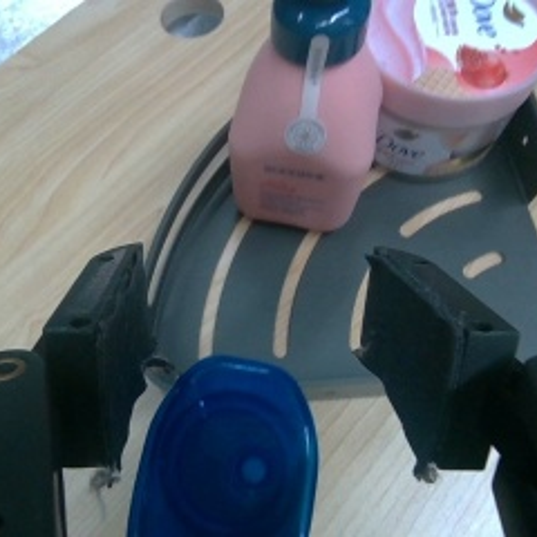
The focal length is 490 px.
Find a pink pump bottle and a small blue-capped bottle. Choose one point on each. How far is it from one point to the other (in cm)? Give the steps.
Pink pump bottle: pixel (303, 135), depth ≈ 21.0 cm
Small blue-capped bottle: pixel (224, 455), depth ≈ 8.7 cm
Offset in the image plane ≈ 9.9 cm
Depth offset = 21.0 − 8.7 = 12.3 cm
Total distance = √(offset in the image plane² + depth offset²) = √(9.9² + 12.3²) = 15.8 cm
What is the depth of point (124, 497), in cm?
23.7
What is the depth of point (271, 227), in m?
0.292
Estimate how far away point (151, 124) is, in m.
0.334
